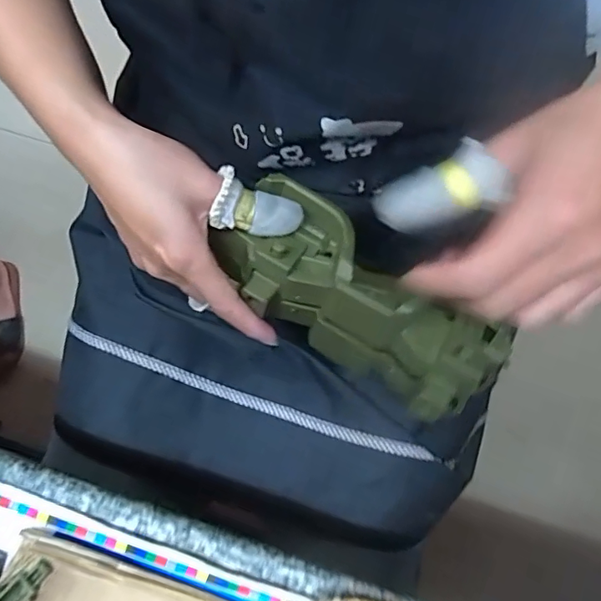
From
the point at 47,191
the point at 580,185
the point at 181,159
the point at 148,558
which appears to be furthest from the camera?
the point at 47,191

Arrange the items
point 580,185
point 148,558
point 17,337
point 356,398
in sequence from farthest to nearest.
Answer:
point 17,337 > point 356,398 > point 148,558 > point 580,185

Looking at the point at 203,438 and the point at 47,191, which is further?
the point at 47,191

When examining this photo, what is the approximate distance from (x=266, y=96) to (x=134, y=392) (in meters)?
0.228

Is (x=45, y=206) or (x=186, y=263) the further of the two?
(x=45, y=206)

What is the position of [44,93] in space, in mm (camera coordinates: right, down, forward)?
(-131, -106, 262)

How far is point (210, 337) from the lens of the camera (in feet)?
1.274

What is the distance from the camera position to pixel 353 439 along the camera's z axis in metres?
0.378

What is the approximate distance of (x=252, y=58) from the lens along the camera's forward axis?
0.839ft

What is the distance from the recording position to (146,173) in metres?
0.259

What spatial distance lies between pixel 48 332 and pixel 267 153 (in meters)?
0.882

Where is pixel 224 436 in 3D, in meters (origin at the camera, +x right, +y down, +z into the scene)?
(-0.057, 0.102, 0.383)

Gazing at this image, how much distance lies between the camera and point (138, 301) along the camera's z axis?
1.240 ft

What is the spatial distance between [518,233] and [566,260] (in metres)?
0.023

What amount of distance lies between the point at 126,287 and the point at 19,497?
0.561 feet

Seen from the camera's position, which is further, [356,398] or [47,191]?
[47,191]

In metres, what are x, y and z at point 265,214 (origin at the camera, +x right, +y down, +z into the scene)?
(-0.019, -0.047, 0.281)

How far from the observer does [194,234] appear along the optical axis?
268mm

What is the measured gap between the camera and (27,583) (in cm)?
20.8

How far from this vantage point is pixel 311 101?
0.261 m

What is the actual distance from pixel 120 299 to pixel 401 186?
0.787ft

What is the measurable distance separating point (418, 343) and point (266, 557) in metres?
0.131

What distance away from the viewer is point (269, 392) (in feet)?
1.271
